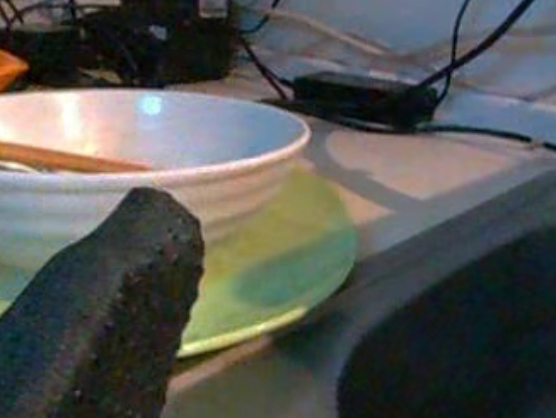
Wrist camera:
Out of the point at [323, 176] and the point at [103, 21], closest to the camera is the point at [323, 176].
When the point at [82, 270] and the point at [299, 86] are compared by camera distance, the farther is the point at [299, 86].
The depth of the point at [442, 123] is 60.8 centimetres.
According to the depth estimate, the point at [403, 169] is 49.7 centimetres from the camera.
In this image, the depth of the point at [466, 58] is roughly 52.6 centimetres.
